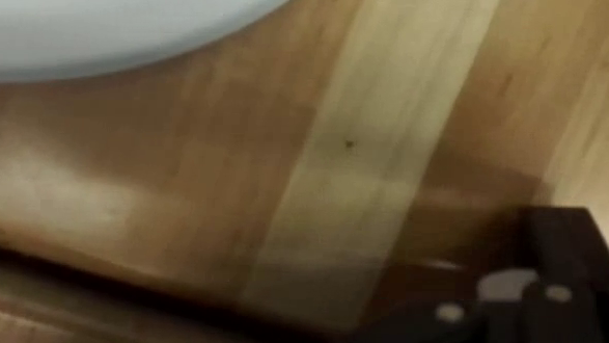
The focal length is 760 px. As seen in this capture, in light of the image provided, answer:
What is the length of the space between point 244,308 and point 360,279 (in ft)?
0.083

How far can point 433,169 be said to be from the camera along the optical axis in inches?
6.36

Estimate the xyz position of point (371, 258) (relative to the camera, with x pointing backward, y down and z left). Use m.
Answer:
(-0.164, 0.019, -0.015)

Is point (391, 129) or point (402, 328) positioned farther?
point (391, 129)

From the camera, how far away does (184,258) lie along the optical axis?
16.0cm

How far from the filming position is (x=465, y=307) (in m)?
0.119

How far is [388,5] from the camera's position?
0.501ft

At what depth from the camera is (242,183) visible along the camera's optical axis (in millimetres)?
157

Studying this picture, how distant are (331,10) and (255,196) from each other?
1.59 inches

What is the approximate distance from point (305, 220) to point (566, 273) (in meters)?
0.056

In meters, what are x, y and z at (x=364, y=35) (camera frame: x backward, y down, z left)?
(-0.153, -0.027, -0.012)

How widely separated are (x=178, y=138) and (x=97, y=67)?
0.030 metres

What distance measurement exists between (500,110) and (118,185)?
7.9 centimetres

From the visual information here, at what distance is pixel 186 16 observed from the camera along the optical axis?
0.125 m

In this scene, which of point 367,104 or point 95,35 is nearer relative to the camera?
point 95,35

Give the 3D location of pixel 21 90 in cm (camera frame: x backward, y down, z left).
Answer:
(-14.9, -1.5, 5.1)

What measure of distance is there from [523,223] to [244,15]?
74 mm

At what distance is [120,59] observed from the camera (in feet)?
0.416

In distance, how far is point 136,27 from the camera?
125 millimetres

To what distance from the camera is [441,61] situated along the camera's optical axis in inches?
6.15
